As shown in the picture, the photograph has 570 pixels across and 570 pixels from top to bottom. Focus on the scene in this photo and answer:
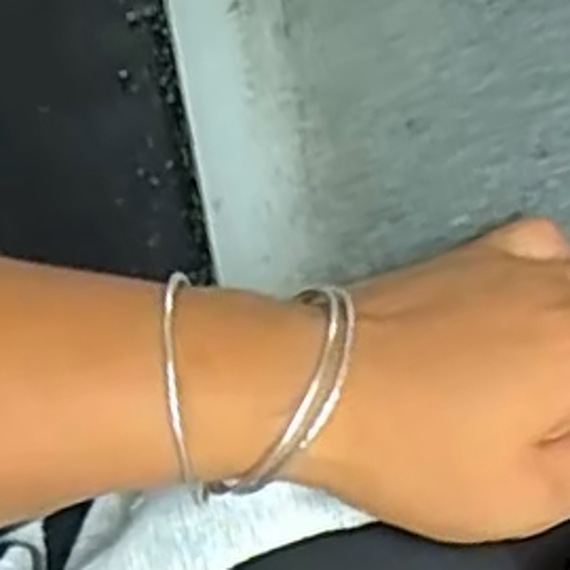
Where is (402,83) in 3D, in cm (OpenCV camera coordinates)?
(3.9, -6.7, 41.9)

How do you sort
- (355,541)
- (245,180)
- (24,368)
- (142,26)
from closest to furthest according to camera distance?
(24,368), (355,541), (245,180), (142,26)

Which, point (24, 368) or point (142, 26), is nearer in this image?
point (24, 368)

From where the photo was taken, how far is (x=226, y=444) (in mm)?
314

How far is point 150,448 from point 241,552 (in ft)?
0.204

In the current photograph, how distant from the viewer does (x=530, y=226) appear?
1.238ft

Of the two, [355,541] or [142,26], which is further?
[142,26]

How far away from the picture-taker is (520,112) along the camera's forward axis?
417mm

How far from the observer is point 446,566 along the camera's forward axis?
35.3 centimetres

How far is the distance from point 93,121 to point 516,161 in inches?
5.93

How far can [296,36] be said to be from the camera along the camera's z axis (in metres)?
0.427

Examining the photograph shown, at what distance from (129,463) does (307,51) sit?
0.173 metres

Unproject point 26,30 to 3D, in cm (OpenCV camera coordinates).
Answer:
(-9.3, -9.2, 46.7)

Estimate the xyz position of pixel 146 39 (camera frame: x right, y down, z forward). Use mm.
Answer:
(-51, -90, 473)

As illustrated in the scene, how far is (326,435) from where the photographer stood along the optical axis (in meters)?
0.316

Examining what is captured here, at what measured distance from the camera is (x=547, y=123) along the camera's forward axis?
415mm

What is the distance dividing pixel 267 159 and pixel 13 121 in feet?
0.328

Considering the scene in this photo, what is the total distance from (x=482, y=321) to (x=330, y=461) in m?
0.054

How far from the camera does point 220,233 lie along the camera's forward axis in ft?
1.312

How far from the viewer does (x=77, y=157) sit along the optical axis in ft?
1.461

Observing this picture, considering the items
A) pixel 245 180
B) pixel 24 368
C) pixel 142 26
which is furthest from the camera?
pixel 142 26

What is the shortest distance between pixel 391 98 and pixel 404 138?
0.015 metres
